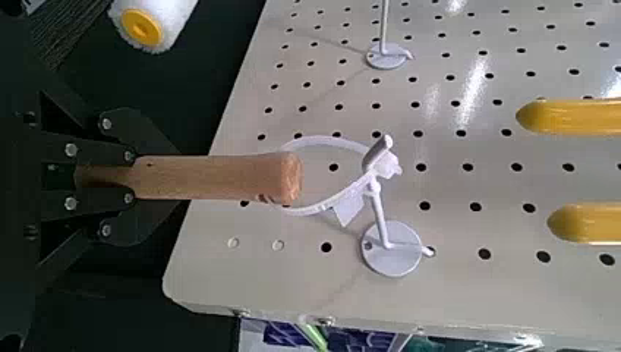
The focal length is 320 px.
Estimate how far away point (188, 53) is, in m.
0.36
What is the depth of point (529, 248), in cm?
16.9
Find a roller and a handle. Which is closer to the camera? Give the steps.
Roller: pixel (150, 19), depth ≈ 21.4 cm
Handle: pixel (259, 178), depth ≈ 10.3 cm
Comparison: 10.3 < 21.4
Answer: handle
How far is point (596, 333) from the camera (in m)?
0.14
